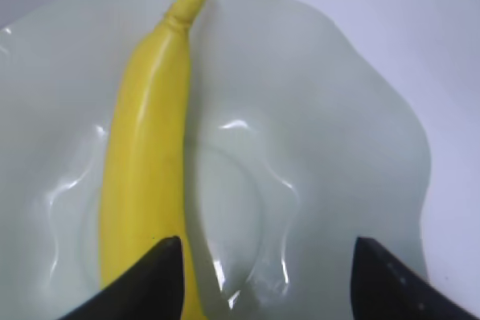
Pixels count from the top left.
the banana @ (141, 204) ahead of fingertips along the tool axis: 3.8 centimetres.
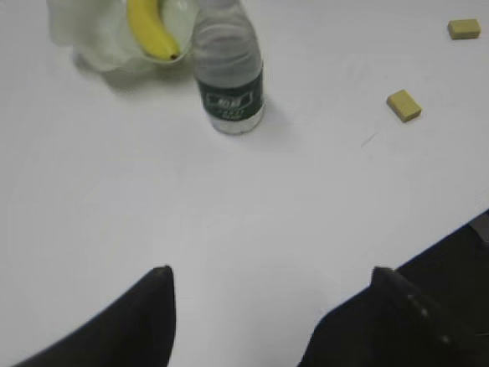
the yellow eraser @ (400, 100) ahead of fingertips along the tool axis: 34.4 centimetres.
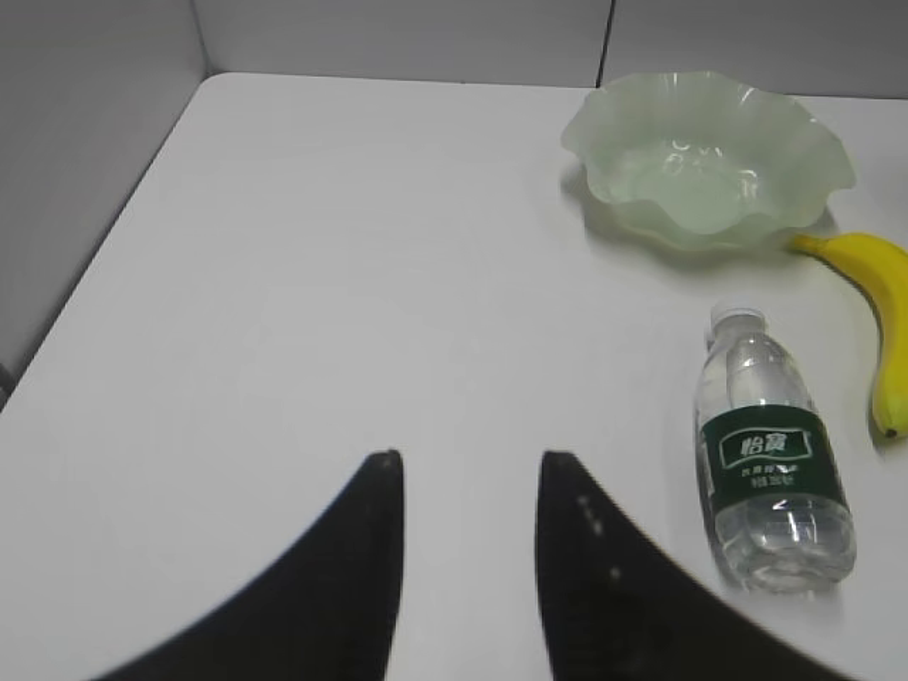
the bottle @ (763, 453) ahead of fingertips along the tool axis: 21.0 centimetres.
